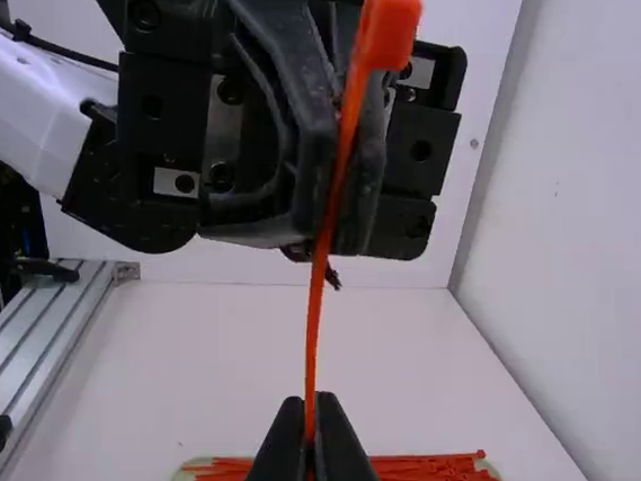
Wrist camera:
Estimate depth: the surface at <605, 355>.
55.3 centimetres
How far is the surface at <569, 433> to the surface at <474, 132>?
49.9 centimetres
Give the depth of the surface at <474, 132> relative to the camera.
79.5 centimetres
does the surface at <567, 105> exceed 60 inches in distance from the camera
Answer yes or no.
no
